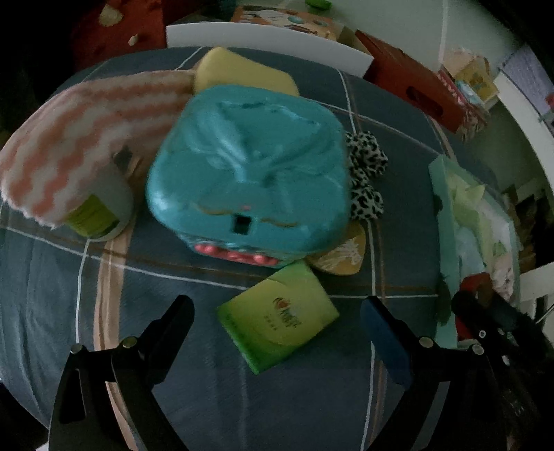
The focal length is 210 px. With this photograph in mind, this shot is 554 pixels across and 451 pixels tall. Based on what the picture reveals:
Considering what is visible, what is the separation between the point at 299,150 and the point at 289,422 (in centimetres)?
19.8

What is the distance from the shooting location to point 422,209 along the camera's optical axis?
0.708 ft

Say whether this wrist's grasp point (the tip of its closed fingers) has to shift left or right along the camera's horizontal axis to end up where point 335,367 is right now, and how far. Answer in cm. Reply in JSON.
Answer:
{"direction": "right", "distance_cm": 5.0}

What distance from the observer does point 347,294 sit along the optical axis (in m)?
0.17

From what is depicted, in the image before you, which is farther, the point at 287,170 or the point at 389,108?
the point at 389,108

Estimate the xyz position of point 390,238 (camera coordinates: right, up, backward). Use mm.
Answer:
(115, 0, -193)

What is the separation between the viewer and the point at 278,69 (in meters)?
0.26

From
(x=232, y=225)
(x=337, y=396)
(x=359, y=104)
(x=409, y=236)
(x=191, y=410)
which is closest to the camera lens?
(x=232, y=225)

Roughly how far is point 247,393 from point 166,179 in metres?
0.16

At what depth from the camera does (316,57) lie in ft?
0.92

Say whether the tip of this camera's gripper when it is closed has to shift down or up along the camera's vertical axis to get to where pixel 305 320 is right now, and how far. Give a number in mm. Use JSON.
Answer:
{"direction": "down", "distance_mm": 19}

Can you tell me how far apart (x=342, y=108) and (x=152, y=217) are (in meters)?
0.27

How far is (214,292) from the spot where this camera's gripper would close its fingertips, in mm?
52

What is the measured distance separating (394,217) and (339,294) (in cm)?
10.6

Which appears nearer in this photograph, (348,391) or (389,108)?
(348,391)

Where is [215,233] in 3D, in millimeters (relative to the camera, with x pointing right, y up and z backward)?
(-26, 2, -89)

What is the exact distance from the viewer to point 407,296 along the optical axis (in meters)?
0.18

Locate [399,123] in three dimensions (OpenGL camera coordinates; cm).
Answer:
(20.4, 19.0, -26.9)

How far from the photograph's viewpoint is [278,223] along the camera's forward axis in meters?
0.09

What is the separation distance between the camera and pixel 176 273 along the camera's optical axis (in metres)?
0.15

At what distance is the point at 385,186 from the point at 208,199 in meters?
0.20

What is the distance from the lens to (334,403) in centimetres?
13.8

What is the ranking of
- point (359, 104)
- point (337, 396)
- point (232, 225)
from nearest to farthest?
point (232, 225)
point (337, 396)
point (359, 104)

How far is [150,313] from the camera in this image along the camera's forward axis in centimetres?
13.8

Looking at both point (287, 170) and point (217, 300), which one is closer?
point (287, 170)

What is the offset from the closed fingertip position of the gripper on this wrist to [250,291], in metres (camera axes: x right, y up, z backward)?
(-0.017, -0.001, -0.009)

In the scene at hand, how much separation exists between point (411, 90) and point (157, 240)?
58.3 cm
